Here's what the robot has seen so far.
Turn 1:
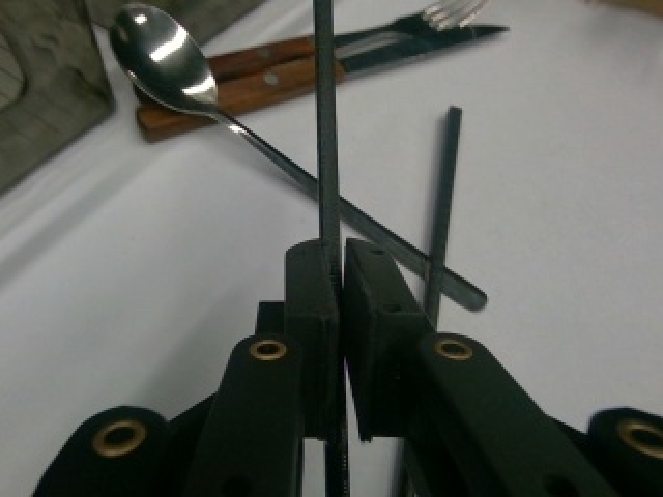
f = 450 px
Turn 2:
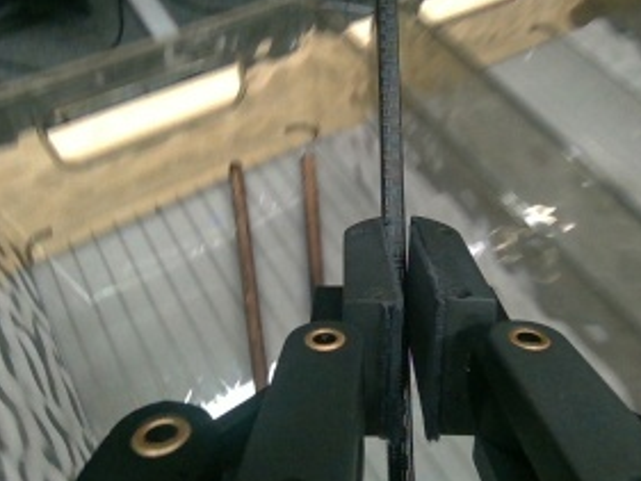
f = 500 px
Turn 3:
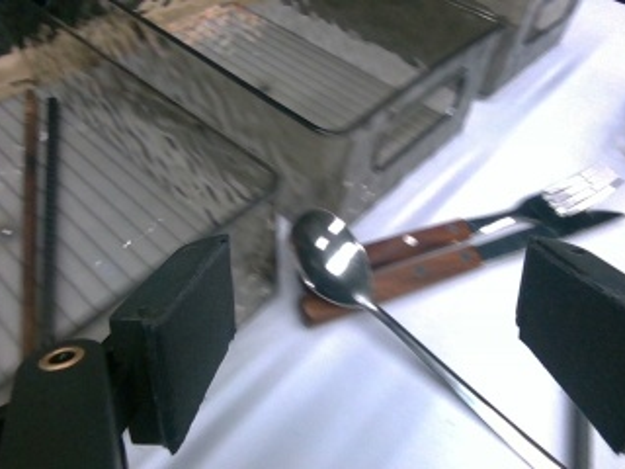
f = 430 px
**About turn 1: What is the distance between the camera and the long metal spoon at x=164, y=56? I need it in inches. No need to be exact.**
7

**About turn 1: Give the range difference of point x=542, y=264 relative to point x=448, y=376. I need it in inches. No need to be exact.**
5

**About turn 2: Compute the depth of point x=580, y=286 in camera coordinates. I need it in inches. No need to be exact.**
6

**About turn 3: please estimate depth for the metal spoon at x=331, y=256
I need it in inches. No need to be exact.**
8

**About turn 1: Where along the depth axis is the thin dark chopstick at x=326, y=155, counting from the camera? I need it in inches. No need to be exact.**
4

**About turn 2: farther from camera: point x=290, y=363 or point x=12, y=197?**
point x=12, y=197

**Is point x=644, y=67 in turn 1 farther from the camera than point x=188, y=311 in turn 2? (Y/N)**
Y

